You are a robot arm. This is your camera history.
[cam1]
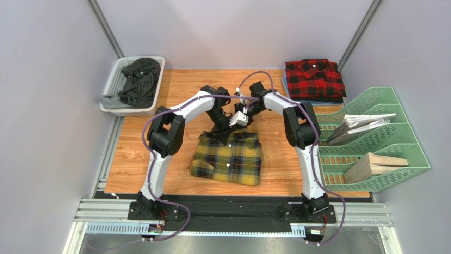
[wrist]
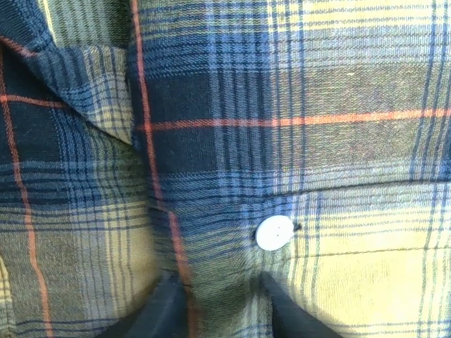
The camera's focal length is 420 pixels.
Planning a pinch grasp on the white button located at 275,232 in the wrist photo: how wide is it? about 14 mm
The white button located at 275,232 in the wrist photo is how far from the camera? about 144 mm
